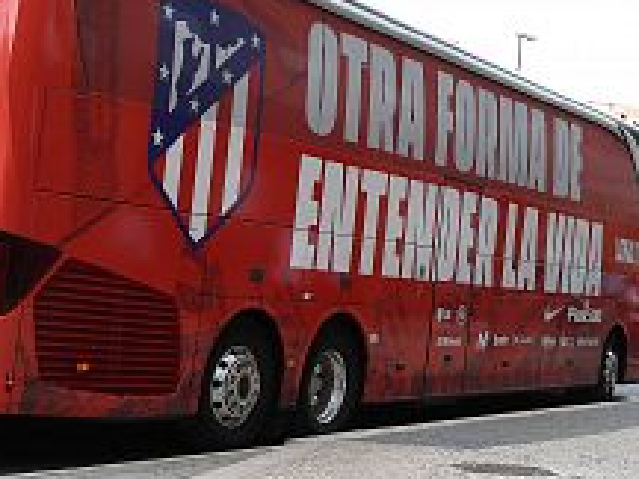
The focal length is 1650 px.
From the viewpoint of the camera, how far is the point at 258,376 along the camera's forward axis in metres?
11.0

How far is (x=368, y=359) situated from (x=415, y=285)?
86cm

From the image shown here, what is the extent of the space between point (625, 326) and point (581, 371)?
146cm

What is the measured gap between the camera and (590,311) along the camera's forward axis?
17.1 m

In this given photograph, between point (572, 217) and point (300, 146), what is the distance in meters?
5.78

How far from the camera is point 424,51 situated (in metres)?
12.9

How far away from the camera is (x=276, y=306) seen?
11066mm

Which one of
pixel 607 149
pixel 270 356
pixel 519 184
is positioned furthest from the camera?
pixel 607 149

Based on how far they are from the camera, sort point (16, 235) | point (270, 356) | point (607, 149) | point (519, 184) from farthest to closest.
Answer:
point (607, 149) → point (519, 184) → point (270, 356) → point (16, 235)

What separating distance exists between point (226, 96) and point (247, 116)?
28cm

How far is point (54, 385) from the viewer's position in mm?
9153

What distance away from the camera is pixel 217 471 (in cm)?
900

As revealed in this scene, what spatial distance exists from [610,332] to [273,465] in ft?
30.5

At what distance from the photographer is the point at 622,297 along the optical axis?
18016 millimetres

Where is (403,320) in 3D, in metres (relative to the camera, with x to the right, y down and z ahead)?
(0.66, 0.63, 12.90)

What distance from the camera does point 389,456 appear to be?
10099 mm

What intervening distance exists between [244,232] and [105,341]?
148 cm

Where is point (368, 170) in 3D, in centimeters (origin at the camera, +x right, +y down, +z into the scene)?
(36, -51, 1208)

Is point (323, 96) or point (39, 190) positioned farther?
point (323, 96)

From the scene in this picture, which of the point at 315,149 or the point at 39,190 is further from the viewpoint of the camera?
the point at 315,149

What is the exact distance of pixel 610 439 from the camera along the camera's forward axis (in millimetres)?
12558

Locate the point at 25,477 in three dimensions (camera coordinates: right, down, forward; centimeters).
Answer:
(-151, 122, 880)

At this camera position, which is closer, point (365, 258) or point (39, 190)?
point (39, 190)
